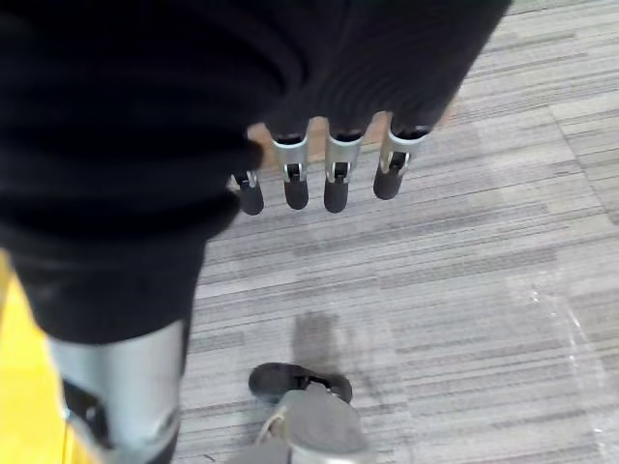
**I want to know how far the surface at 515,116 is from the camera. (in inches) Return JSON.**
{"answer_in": 25.7}

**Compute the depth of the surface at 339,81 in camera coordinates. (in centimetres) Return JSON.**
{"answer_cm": 7.5}

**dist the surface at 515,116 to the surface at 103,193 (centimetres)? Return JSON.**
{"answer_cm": 82.8}

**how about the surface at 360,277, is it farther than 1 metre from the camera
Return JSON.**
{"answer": false}

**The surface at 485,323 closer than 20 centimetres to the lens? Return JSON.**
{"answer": false}

